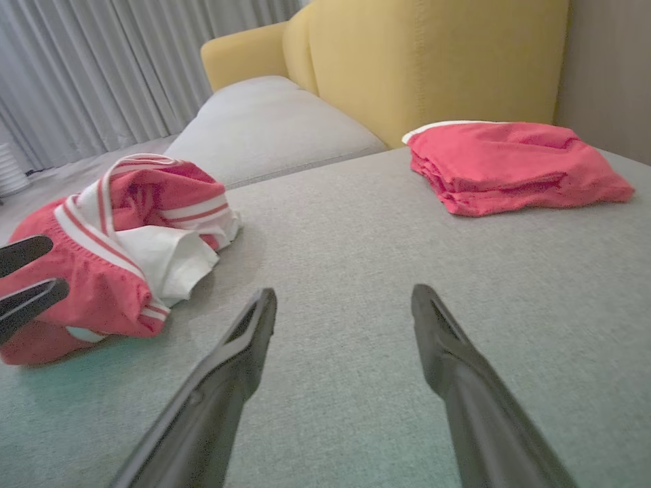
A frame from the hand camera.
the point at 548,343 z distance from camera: 7.0 in
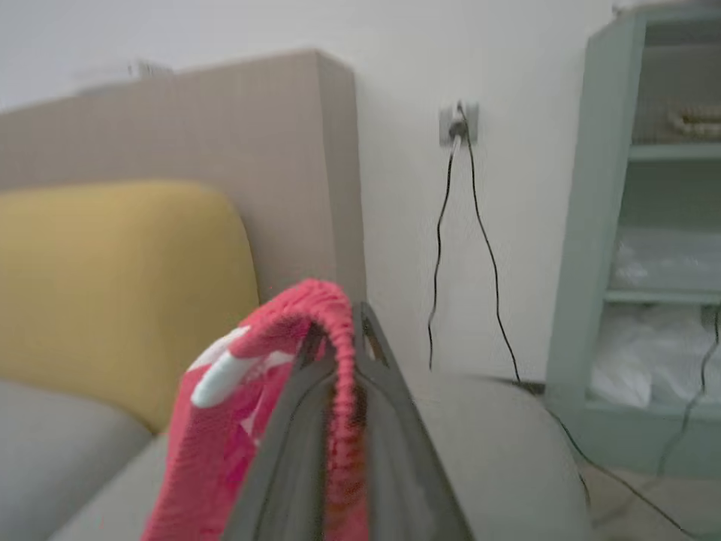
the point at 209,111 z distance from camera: 29.8 in
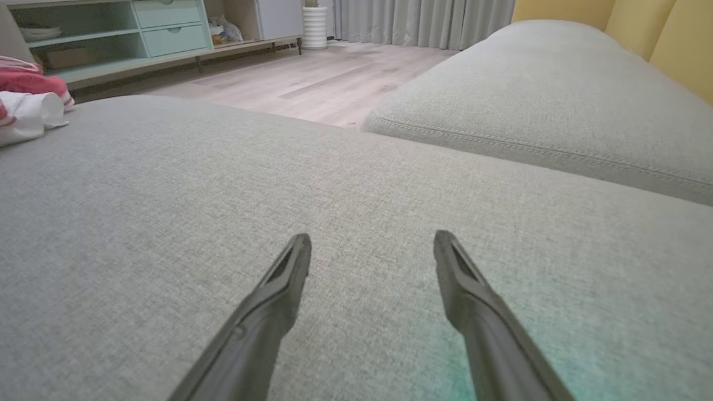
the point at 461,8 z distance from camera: 121.0 in
